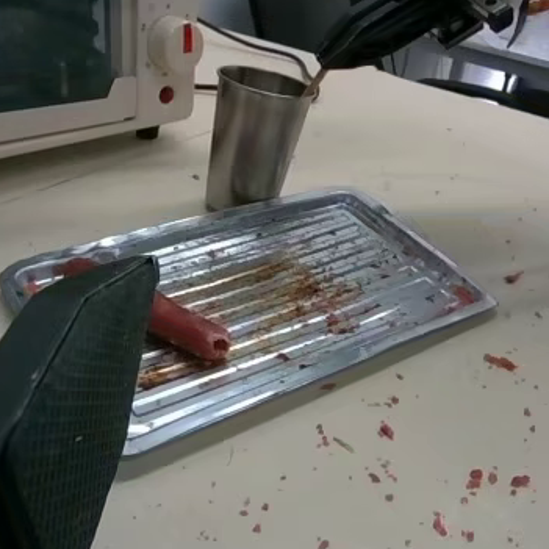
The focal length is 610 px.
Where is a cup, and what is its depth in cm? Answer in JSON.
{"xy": [263, 107], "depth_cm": 35.1}
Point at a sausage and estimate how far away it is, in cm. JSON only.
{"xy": [175, 326], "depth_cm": 26.6}
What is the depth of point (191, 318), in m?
0.270
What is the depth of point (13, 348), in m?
0.068
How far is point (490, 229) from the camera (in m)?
0.417
